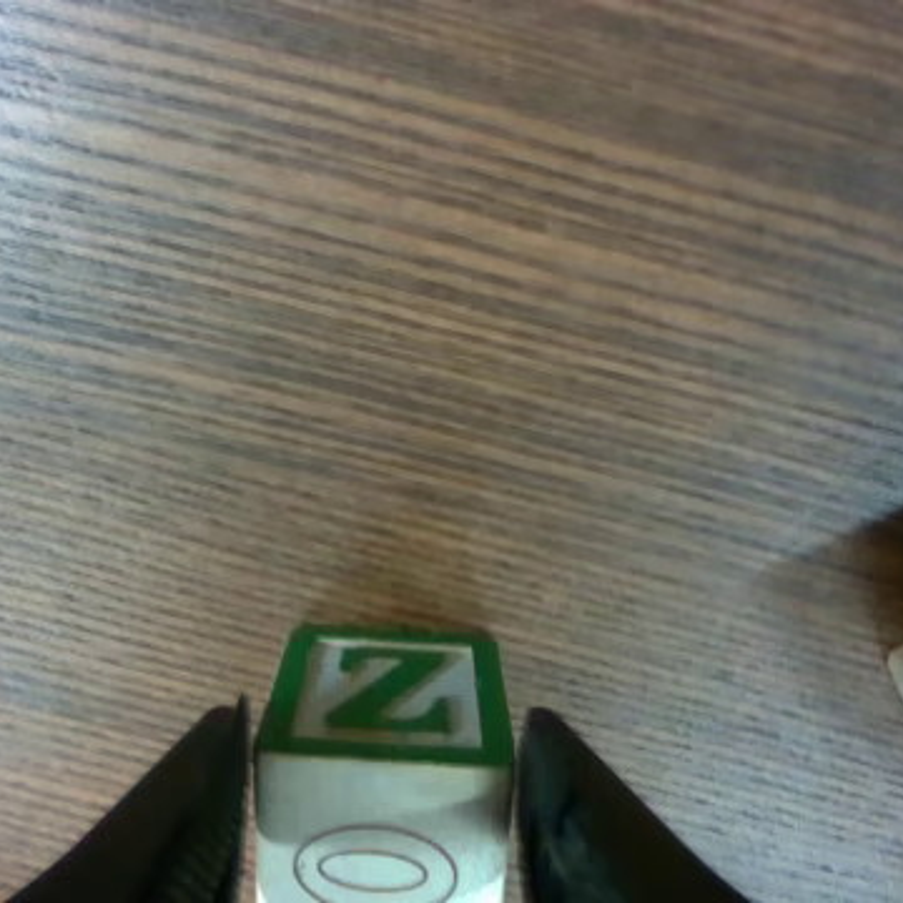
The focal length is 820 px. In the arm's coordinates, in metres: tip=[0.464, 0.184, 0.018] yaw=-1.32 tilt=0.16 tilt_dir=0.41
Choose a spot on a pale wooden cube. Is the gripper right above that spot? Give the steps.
Pale wooden cube: pixel (382, 731)
Going straight down, the gripper lands at: (381, 748)
Gap right in the picture ≈ 0.000 m
Gap up in the picture ≈ 0.002 m
Picture right, in the arm's axes = (cos(yaw), sin(yaw)) = (cos(-1.32), sin(-1.32)) = (0.248, -0.969)
Picture up, in the arm's axes = (-sin(yaw), cos(yaw)) = (0.969, 0.248)
Move = gap right * picture right + gap up * picture up = 0.000 * (0.248, -0.969) + 0.002 * (0.969, 0.248) = (0.002, 0.000) m
Goal = tip + move = (0.464, 0.184) + (0.002, 0.000) = (0.466, 0.184) m
Distance to move = sqrt(0.002^2 + 0.000^2) = 0.002 m
Lined up (within 0.02 m)? 0.002 < 0.02, so yes
